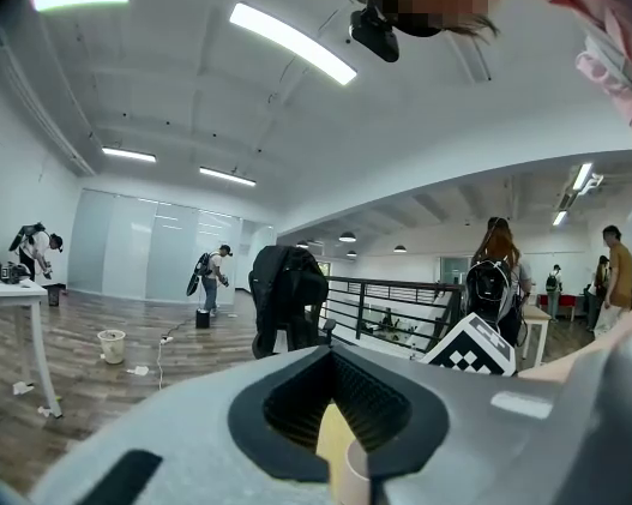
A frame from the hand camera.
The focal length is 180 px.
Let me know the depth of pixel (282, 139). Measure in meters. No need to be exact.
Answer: ~3.3m.
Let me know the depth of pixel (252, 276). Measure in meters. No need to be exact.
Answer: ~1.0m.
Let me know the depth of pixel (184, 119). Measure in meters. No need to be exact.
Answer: ~2.6m.
